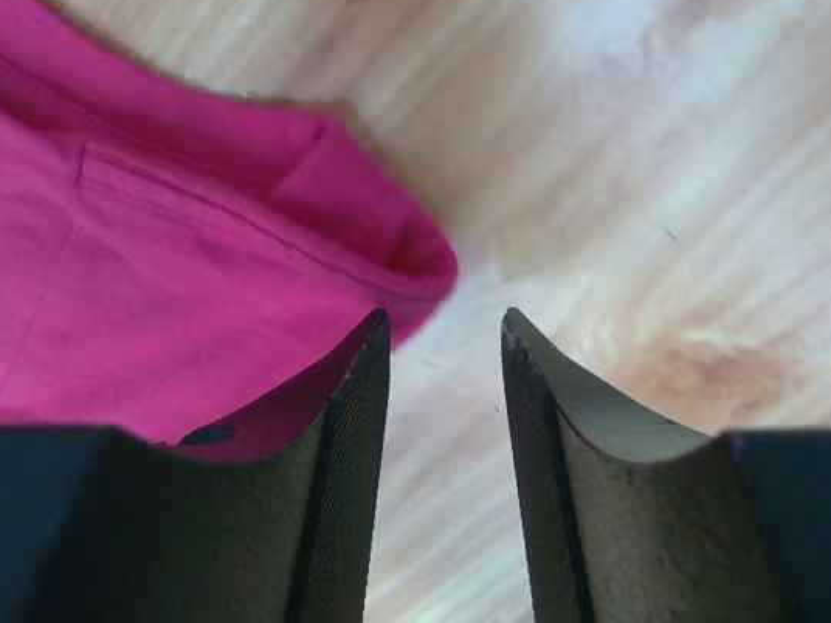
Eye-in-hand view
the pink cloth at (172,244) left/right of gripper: Left
